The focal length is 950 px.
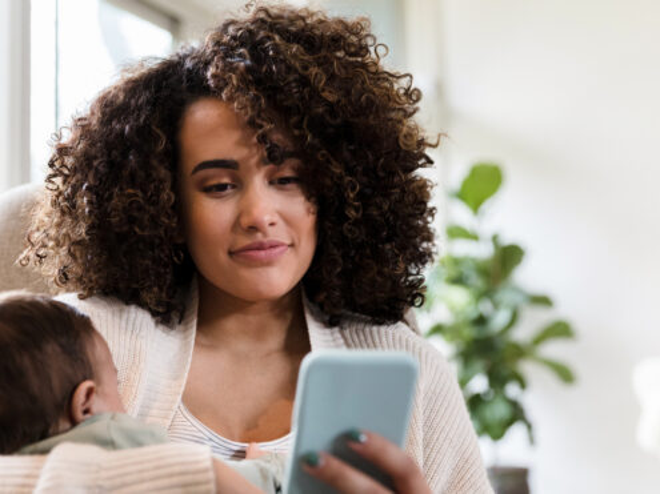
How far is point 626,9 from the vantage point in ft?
16.2

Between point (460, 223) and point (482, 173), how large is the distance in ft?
2.59

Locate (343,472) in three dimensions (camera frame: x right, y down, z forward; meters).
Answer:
(0.01, 0.19, 0.79)

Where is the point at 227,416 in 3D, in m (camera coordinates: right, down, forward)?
(-0.14, 0.23, 1.28)

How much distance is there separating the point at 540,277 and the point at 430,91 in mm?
1213

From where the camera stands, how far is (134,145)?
4.41 ft

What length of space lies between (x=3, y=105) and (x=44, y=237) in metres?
1.20

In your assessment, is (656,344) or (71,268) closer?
(71,268)

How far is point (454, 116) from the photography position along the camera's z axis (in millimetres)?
5405

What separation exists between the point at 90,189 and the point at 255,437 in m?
0.42

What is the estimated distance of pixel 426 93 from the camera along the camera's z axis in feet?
17.5

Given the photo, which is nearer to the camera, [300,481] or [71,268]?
[300,481]

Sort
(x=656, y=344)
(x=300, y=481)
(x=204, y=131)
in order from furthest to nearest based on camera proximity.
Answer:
(x=656, y=344)
(x=204, y=131)
(x=300, y=481)

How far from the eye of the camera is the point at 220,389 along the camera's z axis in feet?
4.31

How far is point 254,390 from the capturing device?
4.33ft

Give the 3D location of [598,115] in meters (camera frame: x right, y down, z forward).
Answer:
(1.39, -0.68, 4.97)

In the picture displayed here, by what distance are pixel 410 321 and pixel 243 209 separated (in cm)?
43

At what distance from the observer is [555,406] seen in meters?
4.97

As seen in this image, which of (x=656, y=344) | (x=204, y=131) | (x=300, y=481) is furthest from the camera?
(x=656, y=344)

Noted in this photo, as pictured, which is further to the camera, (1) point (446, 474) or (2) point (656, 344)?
(2) point (656, 344)

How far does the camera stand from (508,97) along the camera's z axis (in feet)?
17.2

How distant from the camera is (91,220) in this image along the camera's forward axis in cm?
133

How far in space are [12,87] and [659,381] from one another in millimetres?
3076
